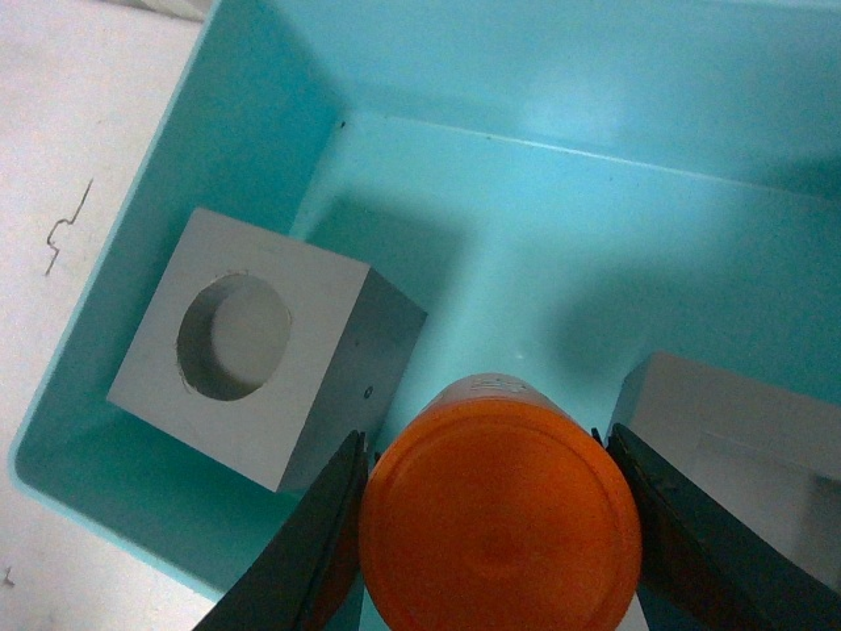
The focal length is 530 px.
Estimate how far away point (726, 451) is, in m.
0.157
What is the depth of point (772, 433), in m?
0.152
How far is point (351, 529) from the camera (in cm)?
8.1
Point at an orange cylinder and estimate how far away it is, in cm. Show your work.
Location: (501, 522)
Edge pixels: (363, 502), (634, 502)
Size in the image = 634 - 363 = 271 px
Physical size ≈ 4.2 cm
Depth = focal length · physical size / size in the image = 530 · 4.2 / 271 = 8.2 cm
